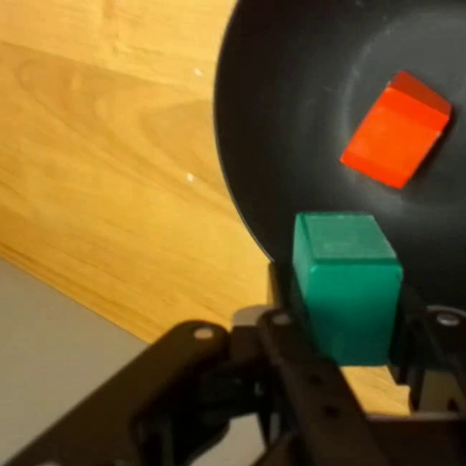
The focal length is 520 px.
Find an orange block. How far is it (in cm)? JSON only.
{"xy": [395, 136], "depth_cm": 24.2}
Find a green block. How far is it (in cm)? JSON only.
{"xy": [355, 308], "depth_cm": 14.0}
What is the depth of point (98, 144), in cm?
42.9
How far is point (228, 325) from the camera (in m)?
0.410
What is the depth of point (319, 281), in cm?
13.6
